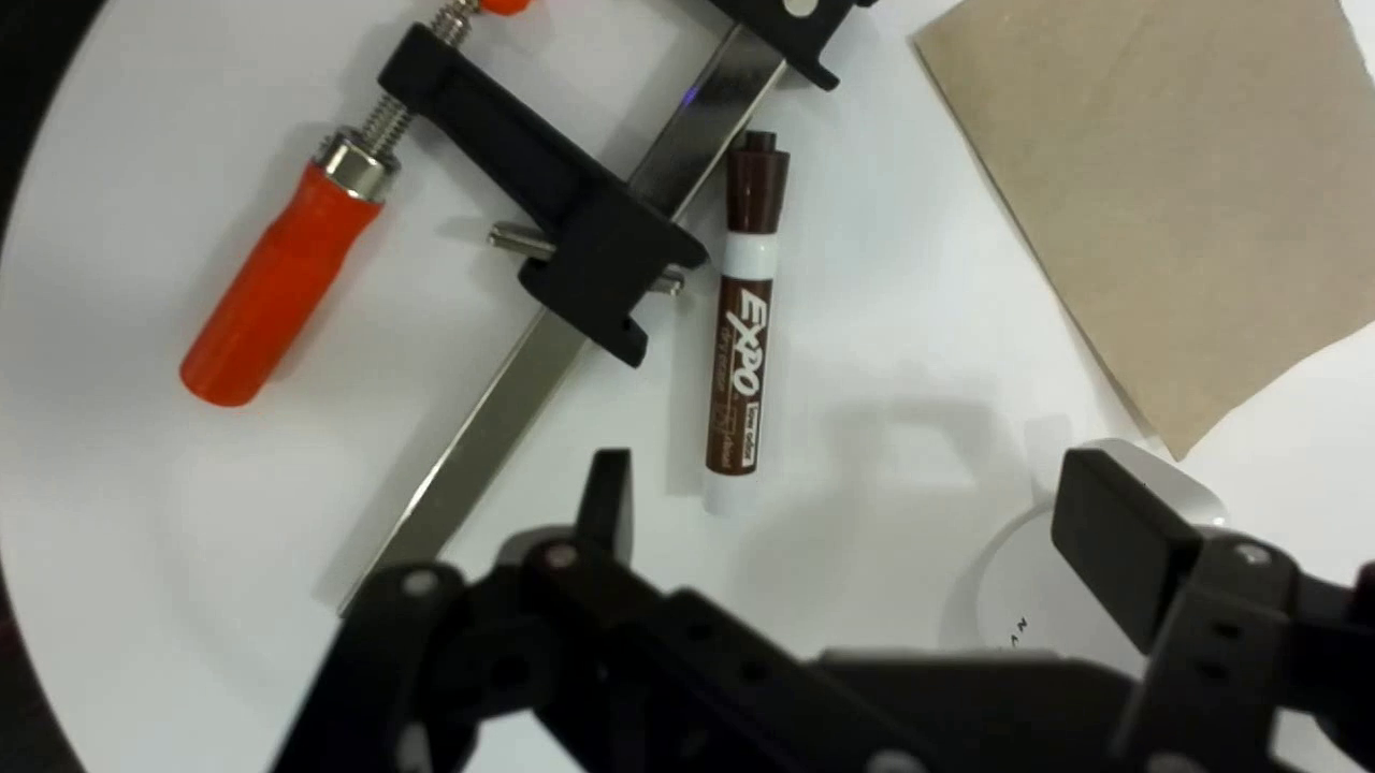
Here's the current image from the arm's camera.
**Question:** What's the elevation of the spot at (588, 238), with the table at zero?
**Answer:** 2.2 centimeters

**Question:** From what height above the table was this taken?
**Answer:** 23.6 centimeters

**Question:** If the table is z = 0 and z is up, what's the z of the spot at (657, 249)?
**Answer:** 2.3 centimeters

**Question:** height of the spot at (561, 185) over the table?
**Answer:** 1.7 centimeters

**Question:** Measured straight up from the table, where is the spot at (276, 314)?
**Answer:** 1.5 centimeters

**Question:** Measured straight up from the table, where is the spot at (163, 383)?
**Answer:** 0.0 centimeters

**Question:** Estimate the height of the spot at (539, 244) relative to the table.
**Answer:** 1.9 centimeters

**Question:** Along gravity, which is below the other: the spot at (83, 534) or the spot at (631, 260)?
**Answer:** the spot at (83, 534)

